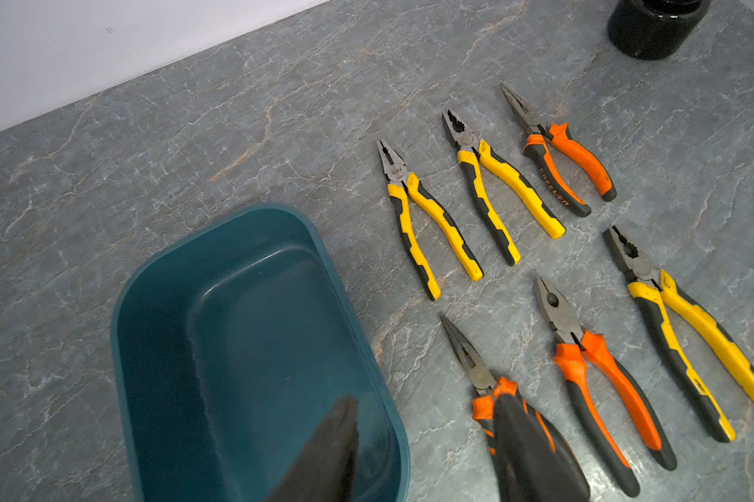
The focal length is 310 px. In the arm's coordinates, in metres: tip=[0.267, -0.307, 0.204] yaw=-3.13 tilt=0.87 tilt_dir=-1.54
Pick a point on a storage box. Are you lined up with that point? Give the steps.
Storage box: pixel (154, 347)
Where the gripper would land, going straight down: (423, 388)
Error right in the picture ≈ -0.217 m
Error up in the picture ≈ 0.030 m
Picture right, in the arm's axes = (cos(yaw), sin(yaw)) = (cos(-3.13), sin(-3.13)) = (-1.000, -0.012)
Picture up, in the arm's axes = (-sin(yaw), cos(yaw)) = (0.012, -1.000)
Move = error right × picture right + error up × picture up = -0.217 × (-1.000, -0.012) + 0.030 × (0.012, -1.000) = (0.217, -0.027) m
Target = tip + move = (0.267, -0.307) + (0.217, -0.027) = (0.484, -0.334) m
Distance to move = √(0.217² + (-0.027)²) = 0.219 m
Lined up (within 0.02 m)? 0.219 ≥ 0.02, so no
